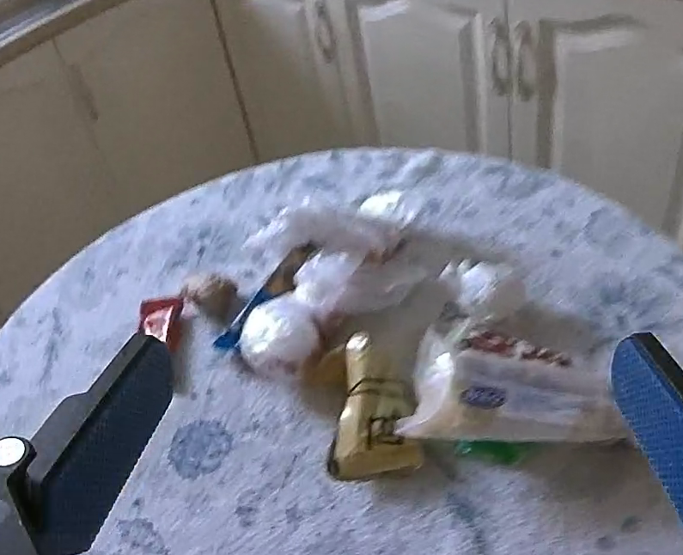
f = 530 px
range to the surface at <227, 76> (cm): 132
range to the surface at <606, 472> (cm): 22
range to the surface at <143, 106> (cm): 118
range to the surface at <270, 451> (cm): 27
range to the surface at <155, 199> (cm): 133
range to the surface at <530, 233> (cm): 35
